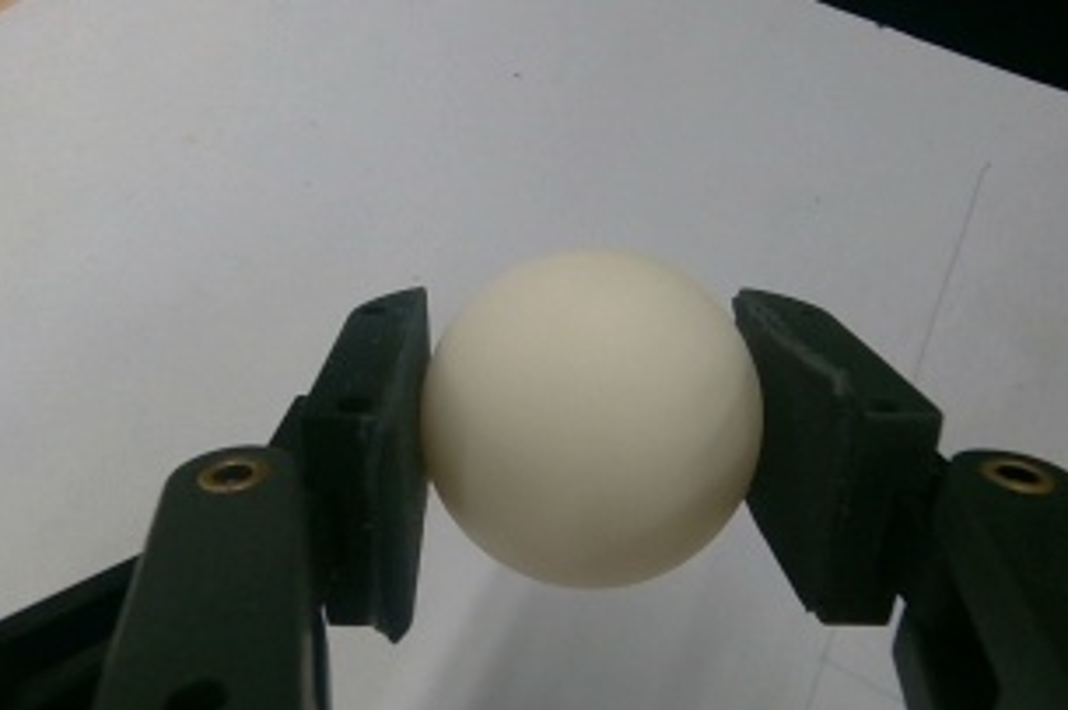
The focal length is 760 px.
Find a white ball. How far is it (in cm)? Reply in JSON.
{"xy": [590, 386], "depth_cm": 8.4}
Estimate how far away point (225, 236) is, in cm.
20.3
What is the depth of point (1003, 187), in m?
0.251
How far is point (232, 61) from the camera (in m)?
0.243
